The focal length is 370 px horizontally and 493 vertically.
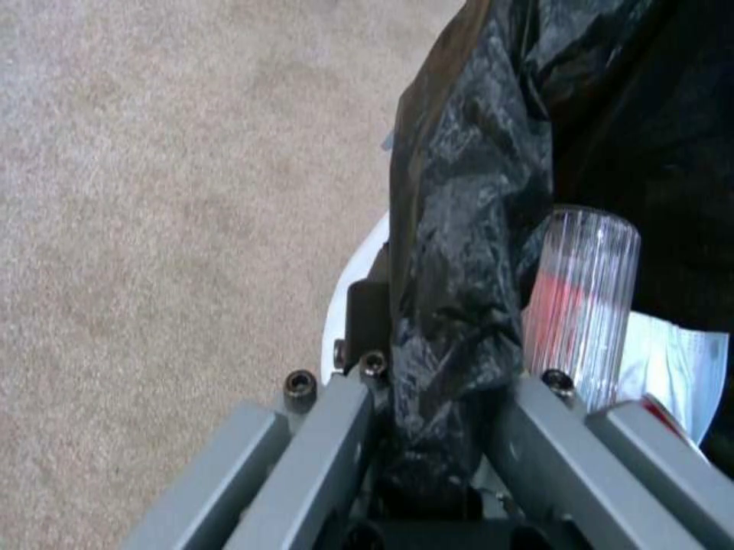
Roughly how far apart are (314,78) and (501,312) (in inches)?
23.89

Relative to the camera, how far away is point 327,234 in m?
0.506

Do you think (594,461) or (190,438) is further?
(190,438)

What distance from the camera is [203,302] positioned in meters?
0.414

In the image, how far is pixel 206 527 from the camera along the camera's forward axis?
0.072m

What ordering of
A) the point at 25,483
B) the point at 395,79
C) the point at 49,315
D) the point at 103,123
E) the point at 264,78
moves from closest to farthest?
1. the point at 25,483
2. the point at 49,315
3. the point at 103,123
4. the point at 264,78
5. the point at 395,79

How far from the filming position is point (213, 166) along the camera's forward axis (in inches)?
19.12

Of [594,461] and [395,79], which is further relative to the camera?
[395,79]

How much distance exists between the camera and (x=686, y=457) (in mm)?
82

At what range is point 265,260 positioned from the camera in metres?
0.462

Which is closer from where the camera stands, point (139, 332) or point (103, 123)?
point (139, 332)

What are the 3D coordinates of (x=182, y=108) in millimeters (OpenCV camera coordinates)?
(-248, -168, 500)

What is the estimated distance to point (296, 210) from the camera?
1.658ft

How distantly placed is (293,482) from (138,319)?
0.379 metres

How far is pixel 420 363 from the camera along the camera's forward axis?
0.091 meters

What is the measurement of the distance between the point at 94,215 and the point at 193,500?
432 mm

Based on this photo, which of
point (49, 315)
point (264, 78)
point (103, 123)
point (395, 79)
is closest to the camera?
point (49, 315)

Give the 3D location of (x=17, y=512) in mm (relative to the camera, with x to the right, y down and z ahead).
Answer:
(-284, 146, 302)

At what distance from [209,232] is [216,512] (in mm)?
411

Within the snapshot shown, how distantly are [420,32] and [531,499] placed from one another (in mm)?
822

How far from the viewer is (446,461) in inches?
3.51

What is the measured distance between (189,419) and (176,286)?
112 millimetres

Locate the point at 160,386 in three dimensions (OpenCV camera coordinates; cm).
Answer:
(-20.4, 8.4, 36.9)
